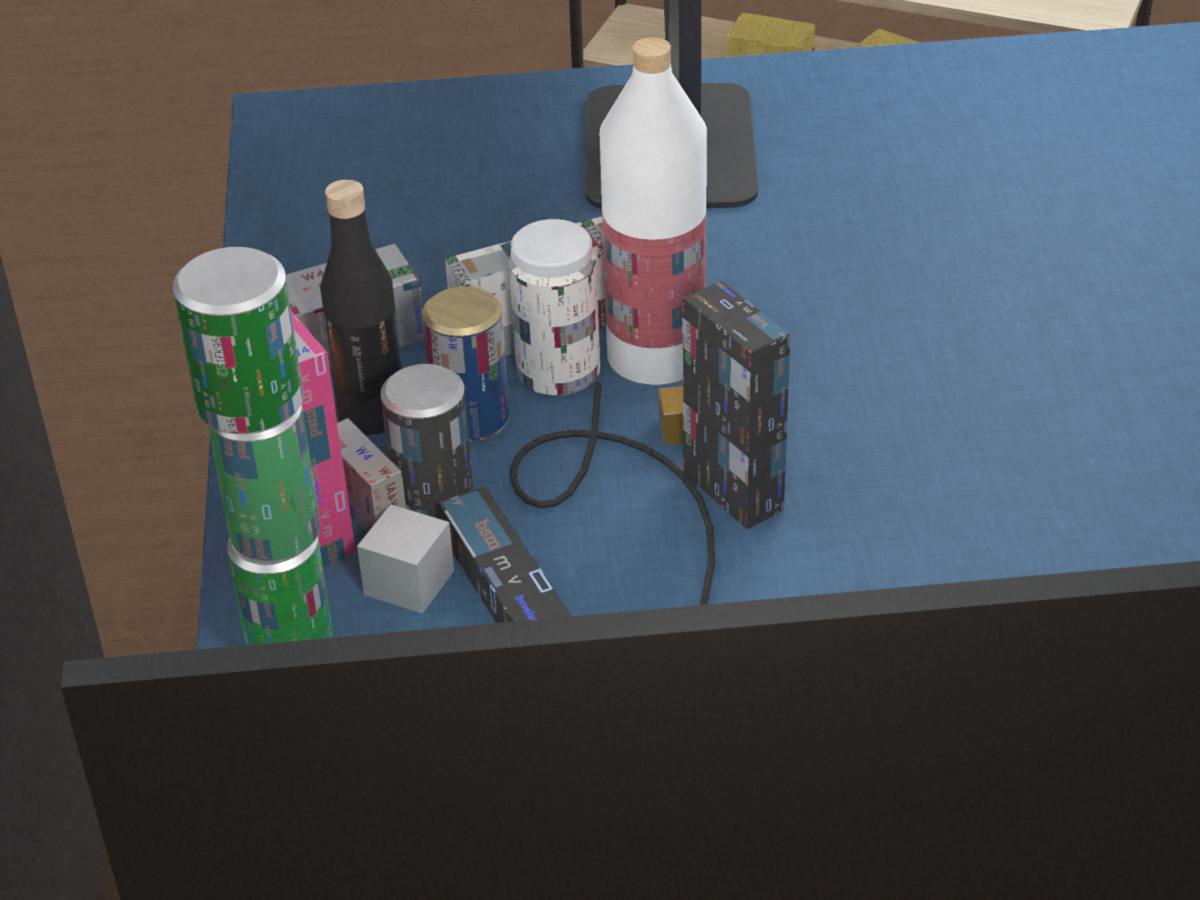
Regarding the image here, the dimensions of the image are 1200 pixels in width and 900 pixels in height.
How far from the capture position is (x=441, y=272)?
2.013 m

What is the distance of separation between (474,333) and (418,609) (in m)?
0.236

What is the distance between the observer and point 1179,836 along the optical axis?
1366 mm

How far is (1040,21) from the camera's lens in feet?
8.320

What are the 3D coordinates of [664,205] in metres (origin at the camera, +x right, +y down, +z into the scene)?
(0.053, -0.201, 1.755)

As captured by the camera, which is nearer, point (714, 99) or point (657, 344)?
point (657, 344)

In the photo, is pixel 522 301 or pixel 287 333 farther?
pixel 522 301

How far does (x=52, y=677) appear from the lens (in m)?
2.470

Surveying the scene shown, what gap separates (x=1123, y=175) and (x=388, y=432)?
83.5cm

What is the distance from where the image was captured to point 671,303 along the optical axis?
182.1cm

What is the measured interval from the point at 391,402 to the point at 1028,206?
72.6cm

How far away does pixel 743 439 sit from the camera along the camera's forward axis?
1675 millimetres

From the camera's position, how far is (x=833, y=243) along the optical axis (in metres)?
2.030

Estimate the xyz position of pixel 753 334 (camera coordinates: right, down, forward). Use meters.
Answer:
(0.117, -0.088, 1.628)

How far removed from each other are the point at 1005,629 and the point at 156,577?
79.61 inches

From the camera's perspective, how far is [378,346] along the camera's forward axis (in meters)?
1.779

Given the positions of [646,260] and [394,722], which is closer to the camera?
[394,722]

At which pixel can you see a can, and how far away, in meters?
[428,435], 1.679 meters
